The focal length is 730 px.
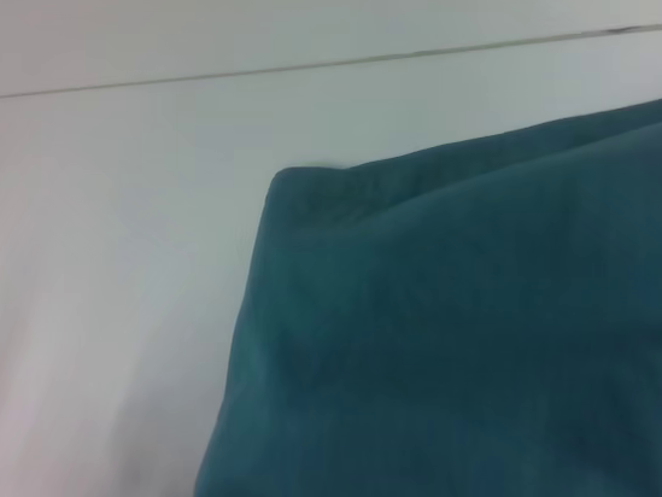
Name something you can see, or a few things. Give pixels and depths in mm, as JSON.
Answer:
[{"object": "blue shirt", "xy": [482, 356], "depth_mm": 324}]

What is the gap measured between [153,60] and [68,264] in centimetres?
16.5

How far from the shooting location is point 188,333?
0.44m

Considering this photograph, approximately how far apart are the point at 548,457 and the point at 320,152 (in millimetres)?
221

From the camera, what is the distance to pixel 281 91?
1.548ft

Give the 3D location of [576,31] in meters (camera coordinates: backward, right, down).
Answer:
(-0.370, 0.125, -0.110)

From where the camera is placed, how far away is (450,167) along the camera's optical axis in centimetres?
37.8

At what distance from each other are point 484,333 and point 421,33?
19.2cm

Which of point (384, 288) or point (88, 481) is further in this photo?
point (88, 481)

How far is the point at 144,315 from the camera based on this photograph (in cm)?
46.4

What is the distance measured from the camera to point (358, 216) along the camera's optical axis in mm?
388

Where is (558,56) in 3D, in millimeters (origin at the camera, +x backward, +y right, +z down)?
(-370, 116, -98)

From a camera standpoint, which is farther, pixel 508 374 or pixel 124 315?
pixel 124 315

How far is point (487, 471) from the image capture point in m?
0.30

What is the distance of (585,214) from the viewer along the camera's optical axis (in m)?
0.32

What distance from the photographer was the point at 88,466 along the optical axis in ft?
1.46

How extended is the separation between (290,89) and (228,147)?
5.5 cm

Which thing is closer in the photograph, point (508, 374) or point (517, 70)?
point (508, 374)
